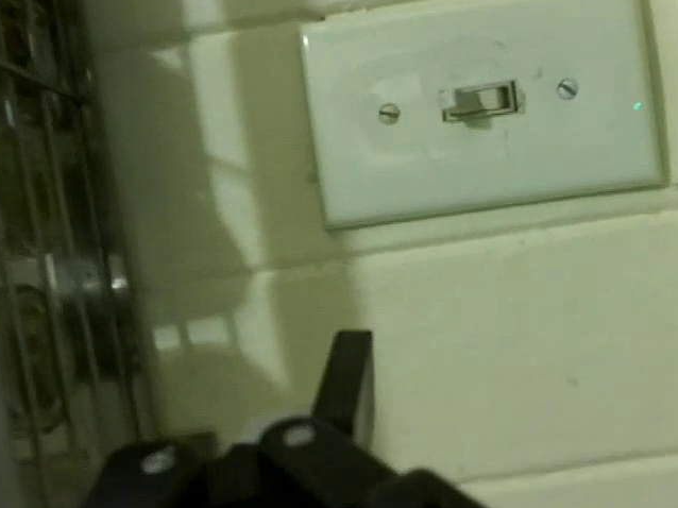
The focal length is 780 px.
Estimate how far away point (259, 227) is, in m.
0.270
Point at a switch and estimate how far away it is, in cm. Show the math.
Location: (384, 167)
Endpoints: (312, 130), (659, 74)
Size in pixels = √((659 − 312)² + (130 − 74)²) = 351 px
Real size ≈ 11.9 cm
Distance from the camera = focal length × real size ÷ size in pixels = 780 × 11.9 ÷ 351 = 26.4 cm
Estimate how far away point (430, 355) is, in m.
0.272
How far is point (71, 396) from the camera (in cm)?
23.0
